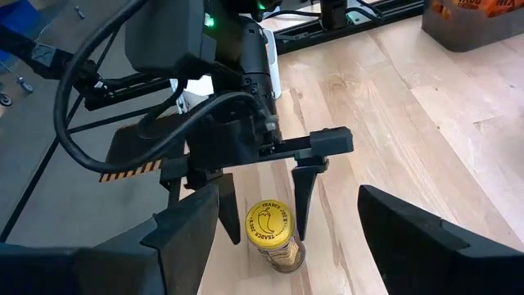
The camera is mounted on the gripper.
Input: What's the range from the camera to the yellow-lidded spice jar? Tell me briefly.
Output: It's about 25.7 centimeters away.
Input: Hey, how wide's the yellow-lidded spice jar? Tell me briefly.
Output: About 4.1 centimeters.
